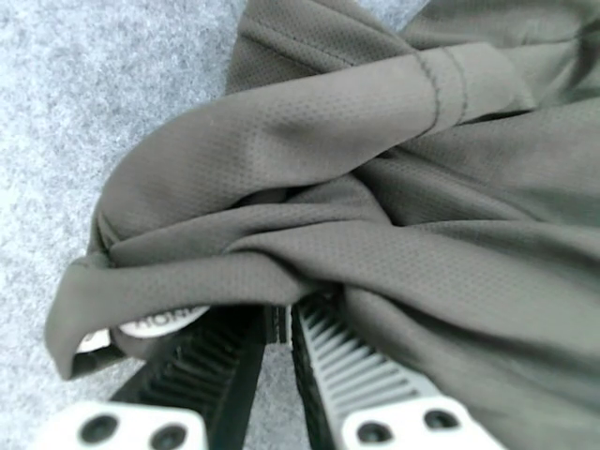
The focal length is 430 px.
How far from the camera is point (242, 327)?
0.342 feet

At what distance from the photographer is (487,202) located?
0.421ft

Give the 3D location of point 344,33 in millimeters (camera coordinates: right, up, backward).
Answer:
(15, 56, -127)

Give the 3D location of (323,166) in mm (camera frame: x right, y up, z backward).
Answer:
(9, 15, -117)

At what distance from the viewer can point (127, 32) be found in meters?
0.15

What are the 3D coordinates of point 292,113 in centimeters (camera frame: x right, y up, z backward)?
(0.0, 2.6, -10.4)

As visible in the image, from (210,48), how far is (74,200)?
72 millimetres

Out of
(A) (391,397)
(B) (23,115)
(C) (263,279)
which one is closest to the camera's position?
(A) (391,397)

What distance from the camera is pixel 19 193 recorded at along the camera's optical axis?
153mm

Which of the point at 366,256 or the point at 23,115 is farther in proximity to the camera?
the point at 23,115

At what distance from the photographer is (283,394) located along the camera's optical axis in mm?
142

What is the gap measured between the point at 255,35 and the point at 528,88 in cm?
8.6

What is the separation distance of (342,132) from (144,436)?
0.08m

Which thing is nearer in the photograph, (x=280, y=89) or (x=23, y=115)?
(x=280, y=89)

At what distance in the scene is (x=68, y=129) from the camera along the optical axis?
15.2 centimetres

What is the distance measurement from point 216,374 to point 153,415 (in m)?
0.02

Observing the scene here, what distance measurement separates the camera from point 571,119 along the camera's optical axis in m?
0.13

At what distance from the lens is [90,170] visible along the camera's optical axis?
0.15 meters

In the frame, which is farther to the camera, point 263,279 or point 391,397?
point 263,279

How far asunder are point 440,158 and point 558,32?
2.17 inches

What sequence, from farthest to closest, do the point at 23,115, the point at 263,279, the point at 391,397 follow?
the point at 23,115 → the point at 263,279 → the point at 391,397

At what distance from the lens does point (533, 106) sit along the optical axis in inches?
5.27
